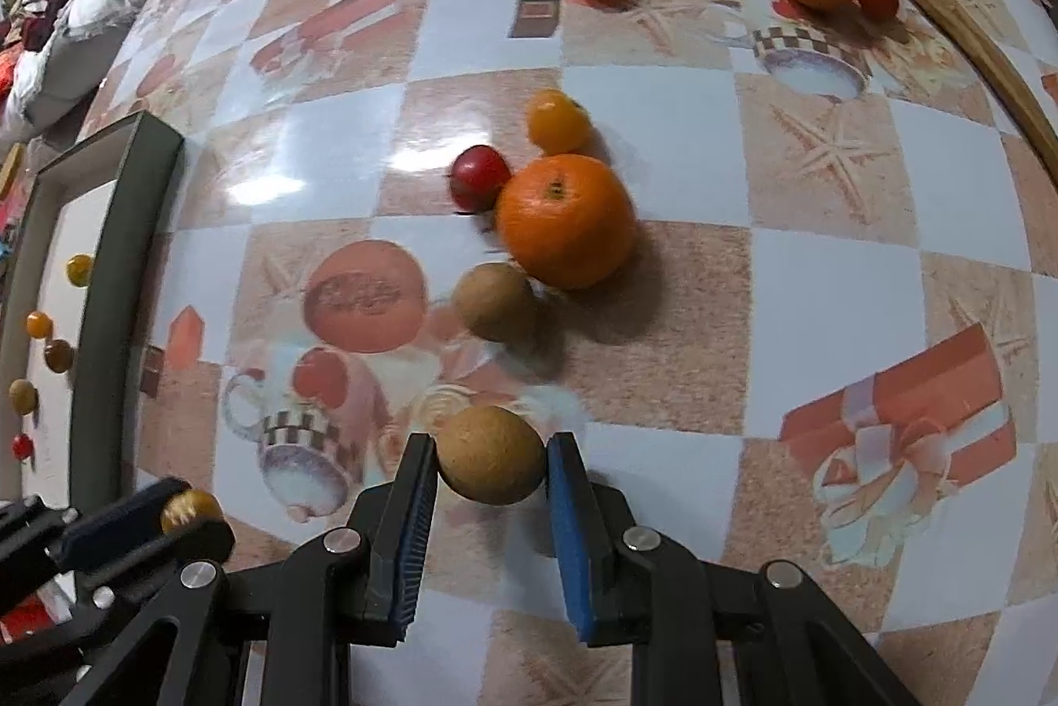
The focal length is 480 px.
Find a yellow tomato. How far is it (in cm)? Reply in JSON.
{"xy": [558, 120], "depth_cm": 14.0}
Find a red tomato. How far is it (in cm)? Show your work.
Pixel: (477, 172)
Edge pixels: (458, 211), (494, 147)
Size in the image = sqrt((494 - 458)**2 + (211 - 147)**2) = 73 px
True size ~ 2.3 cm
Depth = focal length * true size / size in the image = 480 * 2.3 / 73 = 15.1 cm
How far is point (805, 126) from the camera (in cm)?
13.1
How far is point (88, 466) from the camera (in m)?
0.18
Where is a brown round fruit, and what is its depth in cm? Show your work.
Pixel: (492, 454)
Edge pixels: (484, 405), (498, 506)
Size in the image = sqrt((498 - 484)**2 + (506 - 405)**2) = 102 px
True size ~ 2.5 cm
Depth = focal length * true size / size in the image = 480 * 2.5 / 102 = 11.8 cm
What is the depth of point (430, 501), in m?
0.11
